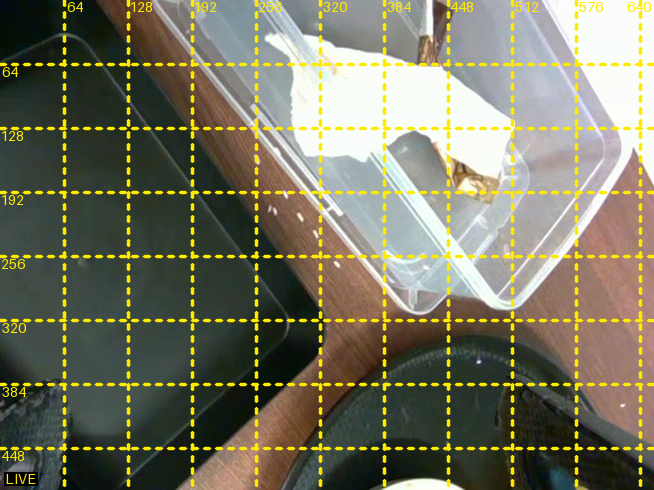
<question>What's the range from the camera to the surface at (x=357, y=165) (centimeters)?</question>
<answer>Around 35.4 cm.</answer>
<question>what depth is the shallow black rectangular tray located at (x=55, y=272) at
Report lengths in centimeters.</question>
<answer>Around 25.5 cm.</answer>
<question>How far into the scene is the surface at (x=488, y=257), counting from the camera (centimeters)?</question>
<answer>Around 36.9 cm.</answer>
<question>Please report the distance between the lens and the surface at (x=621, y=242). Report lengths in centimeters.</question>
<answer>Around 50.4 cm.</answer>
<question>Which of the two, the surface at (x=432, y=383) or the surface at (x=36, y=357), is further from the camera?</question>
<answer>The surface at (x=432, y=383).</answer>
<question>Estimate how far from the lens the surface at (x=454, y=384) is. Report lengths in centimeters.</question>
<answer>Around 38.3 cm.</answer>
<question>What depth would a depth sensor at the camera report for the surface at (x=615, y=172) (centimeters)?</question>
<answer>Around 33.4 cm.</answer>
